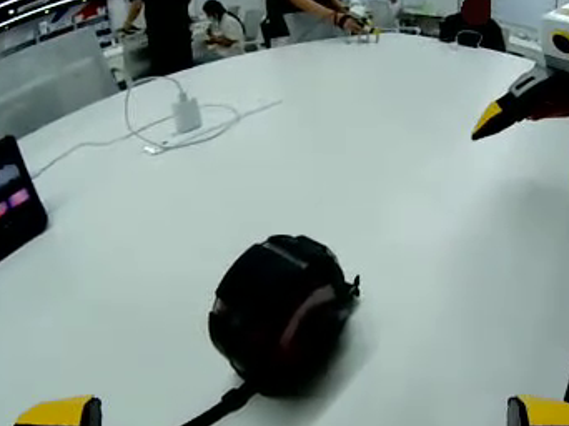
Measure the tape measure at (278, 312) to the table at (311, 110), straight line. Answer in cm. 53.9 centimetres
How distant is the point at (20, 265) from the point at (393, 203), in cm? 45.2 centimetres
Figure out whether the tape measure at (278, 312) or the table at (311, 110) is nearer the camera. the tape measure
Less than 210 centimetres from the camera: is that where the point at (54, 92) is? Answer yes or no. yes
